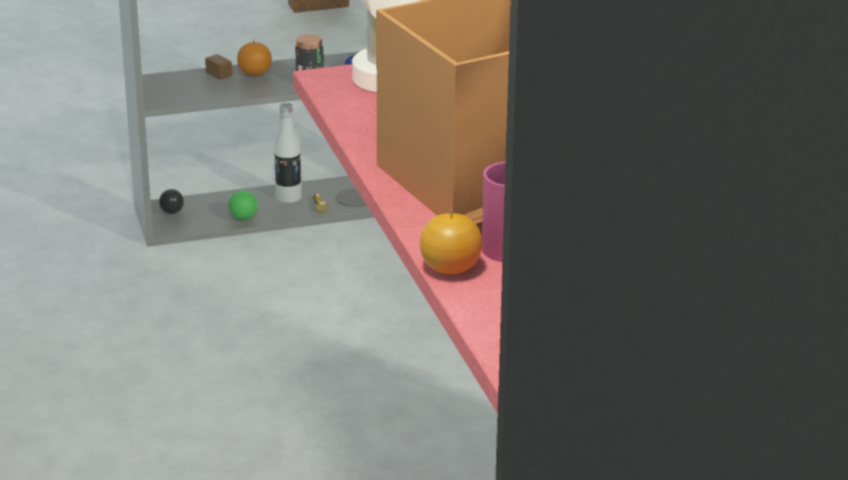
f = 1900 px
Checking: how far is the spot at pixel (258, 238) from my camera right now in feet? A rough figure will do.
14

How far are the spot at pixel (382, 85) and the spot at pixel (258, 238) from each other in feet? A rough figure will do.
6

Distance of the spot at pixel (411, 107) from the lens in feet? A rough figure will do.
8

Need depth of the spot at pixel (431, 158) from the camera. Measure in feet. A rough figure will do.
8

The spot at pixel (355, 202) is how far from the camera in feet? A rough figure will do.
14

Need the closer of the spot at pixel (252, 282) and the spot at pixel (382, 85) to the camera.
spot at pixel (382, 85)

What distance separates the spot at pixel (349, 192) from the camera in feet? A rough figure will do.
14

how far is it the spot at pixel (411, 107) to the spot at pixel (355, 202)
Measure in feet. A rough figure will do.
7

